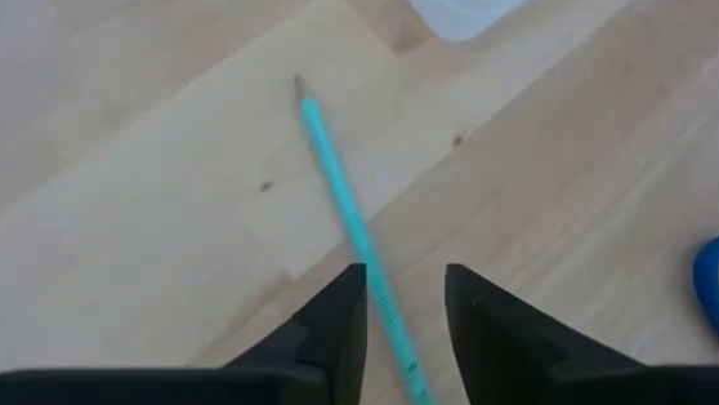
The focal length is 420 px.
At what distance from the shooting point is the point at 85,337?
15.0 centimetres

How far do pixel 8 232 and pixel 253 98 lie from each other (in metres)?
0.103

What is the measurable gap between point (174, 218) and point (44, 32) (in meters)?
0.093

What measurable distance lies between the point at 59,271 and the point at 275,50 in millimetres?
119

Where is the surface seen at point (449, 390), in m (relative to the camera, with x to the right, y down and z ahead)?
(0.035, 0.072, 0.158)

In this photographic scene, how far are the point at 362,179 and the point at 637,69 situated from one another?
0.142m

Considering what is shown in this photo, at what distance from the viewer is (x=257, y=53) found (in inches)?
6.99

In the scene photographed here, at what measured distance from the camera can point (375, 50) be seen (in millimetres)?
183

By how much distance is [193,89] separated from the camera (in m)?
0.172

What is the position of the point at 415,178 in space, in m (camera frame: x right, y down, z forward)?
(0.023, -0.010, 0.173)

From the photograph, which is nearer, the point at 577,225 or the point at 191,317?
the point at 191,317

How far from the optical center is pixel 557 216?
17.6cm

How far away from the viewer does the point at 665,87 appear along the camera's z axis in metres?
0.193

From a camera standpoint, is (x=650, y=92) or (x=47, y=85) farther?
(x=650, y=92)

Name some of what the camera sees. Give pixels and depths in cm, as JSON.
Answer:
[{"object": "teal pencil", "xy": [356, 241], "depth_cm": 16.3}]

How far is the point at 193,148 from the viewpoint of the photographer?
0.167m

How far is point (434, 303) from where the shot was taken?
164 millimetres
